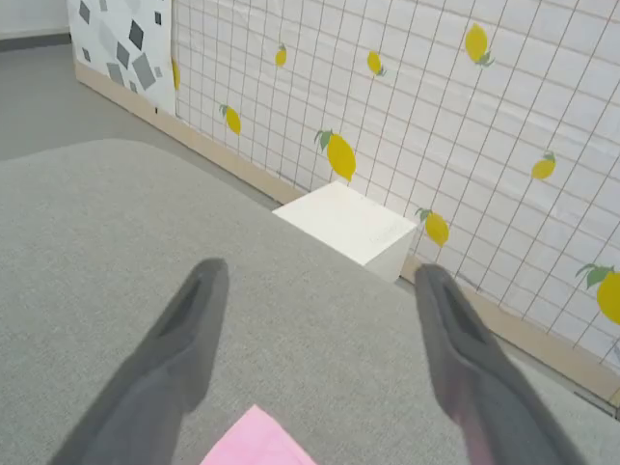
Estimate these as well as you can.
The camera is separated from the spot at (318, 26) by ninety-seven centimetres.
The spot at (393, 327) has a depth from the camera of forty-two centimetres.
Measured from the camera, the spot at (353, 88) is ninety-seven centimetres away.
